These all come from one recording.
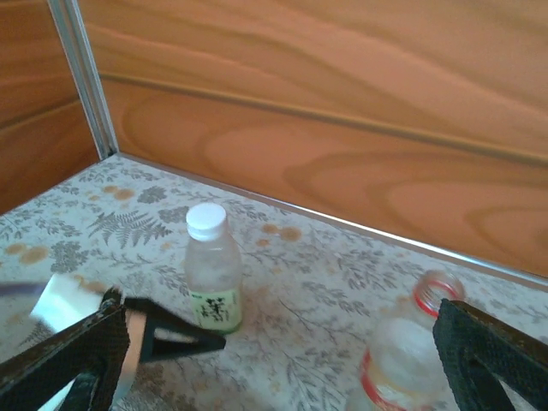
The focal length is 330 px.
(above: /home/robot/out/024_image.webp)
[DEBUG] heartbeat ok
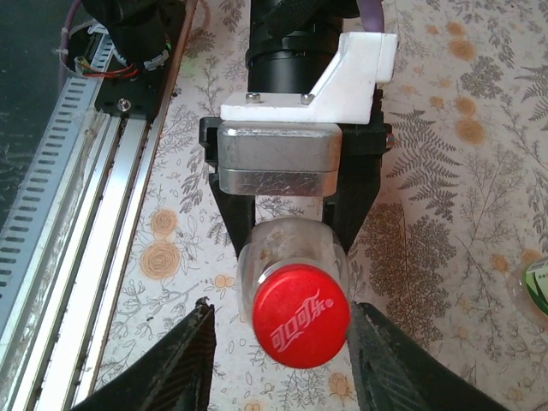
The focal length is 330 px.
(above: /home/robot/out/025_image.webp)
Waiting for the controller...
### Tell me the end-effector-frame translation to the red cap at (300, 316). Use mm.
right by 5, up by 1 and forward by 0

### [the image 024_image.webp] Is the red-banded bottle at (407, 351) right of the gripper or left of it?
right

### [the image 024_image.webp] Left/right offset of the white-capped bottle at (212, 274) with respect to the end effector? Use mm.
left by 68

